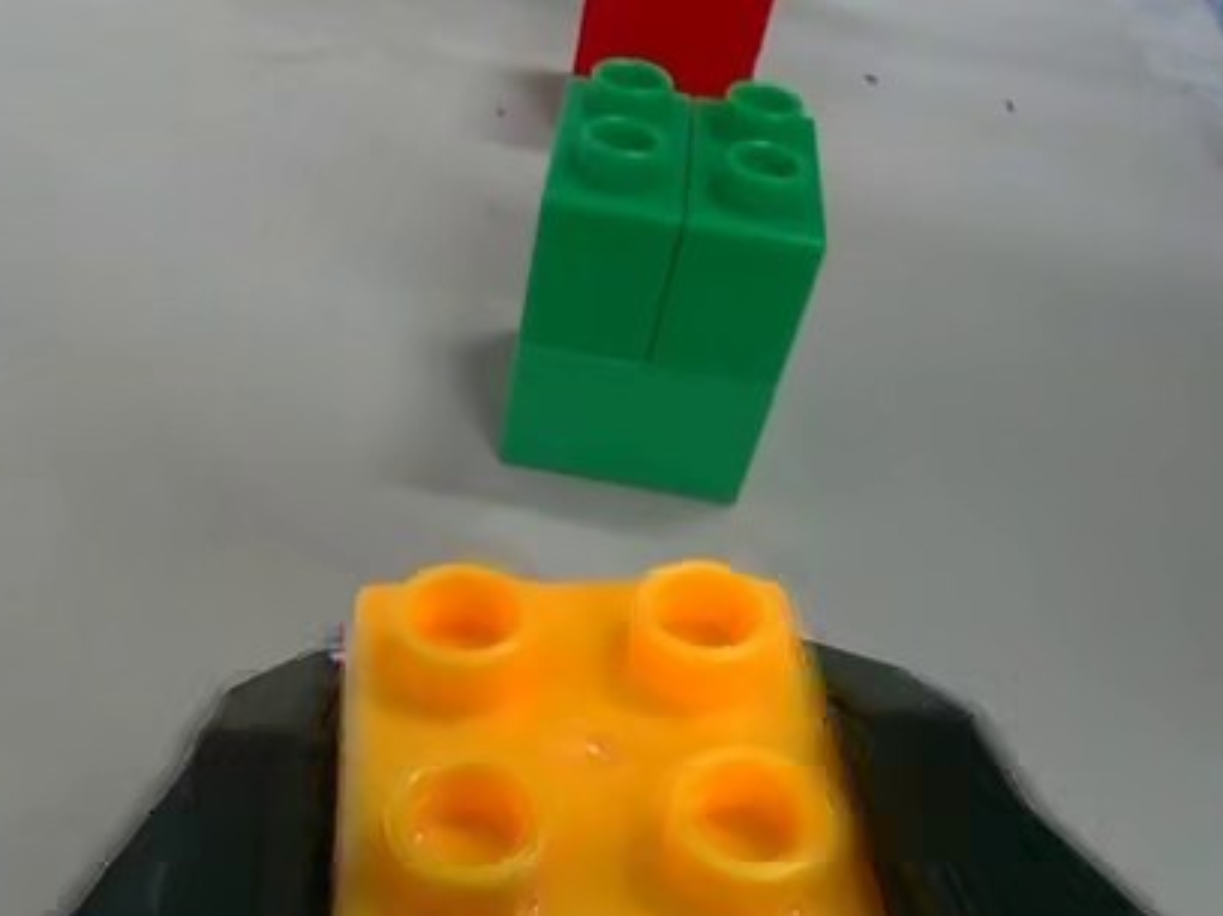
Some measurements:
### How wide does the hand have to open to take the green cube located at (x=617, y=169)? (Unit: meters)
About 0.015 meters, judging by the image.

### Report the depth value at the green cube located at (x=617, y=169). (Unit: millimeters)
130 millimeters from the camera.

